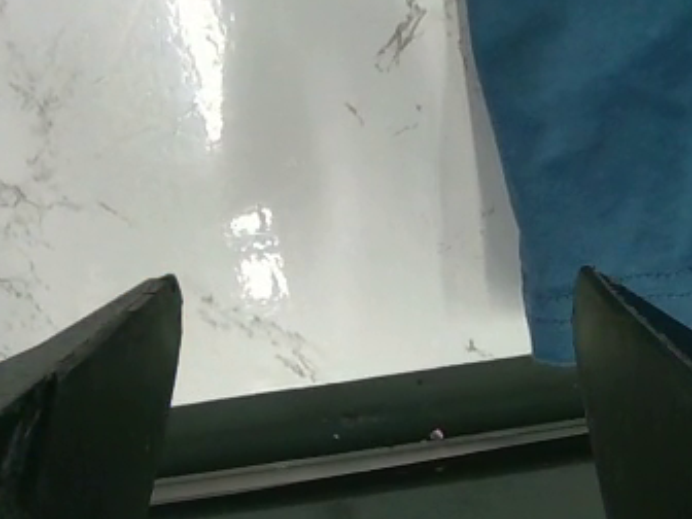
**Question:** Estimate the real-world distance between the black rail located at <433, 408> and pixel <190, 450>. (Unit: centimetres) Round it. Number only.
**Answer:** 8

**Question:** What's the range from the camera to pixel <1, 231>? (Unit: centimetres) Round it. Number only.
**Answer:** 22

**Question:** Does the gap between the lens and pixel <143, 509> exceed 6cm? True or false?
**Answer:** true

